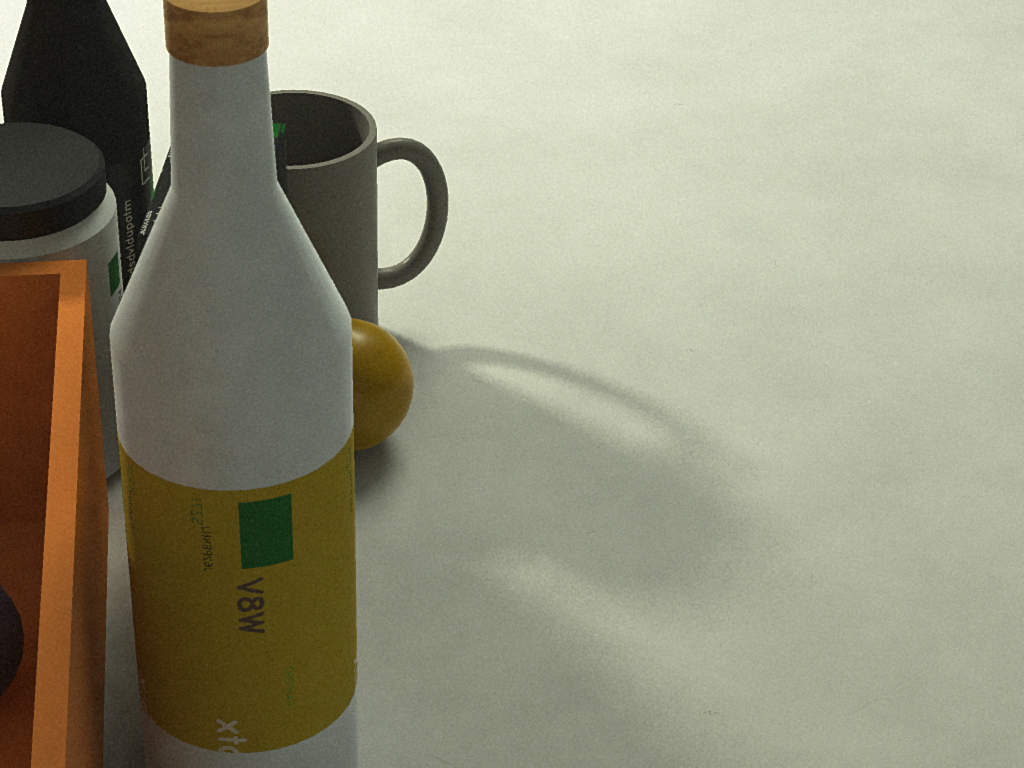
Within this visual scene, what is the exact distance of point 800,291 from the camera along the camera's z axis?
111.7 cm

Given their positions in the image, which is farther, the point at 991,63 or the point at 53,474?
the point at 991,63

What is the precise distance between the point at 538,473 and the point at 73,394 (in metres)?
0.241

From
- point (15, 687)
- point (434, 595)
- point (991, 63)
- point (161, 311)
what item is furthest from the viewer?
point (991, 63)

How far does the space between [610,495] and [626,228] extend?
22.4 centimetres

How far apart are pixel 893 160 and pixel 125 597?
515 millimetres

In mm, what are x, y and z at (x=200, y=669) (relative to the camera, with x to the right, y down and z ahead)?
(-102, 94, 765)

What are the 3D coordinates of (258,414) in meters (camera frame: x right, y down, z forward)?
(-0.077, 0.009, 0.709)

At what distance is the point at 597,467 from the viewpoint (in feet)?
3.258

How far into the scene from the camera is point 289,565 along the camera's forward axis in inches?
29.34

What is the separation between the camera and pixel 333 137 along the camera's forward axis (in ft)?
3.414

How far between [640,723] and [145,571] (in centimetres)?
20.6

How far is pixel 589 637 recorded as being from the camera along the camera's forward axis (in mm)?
900

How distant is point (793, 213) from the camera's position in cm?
117.9

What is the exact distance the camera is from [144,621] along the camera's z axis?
2.533 ft

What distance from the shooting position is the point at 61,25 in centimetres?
93.8

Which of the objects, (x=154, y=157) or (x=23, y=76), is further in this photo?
(x=154, y=157)
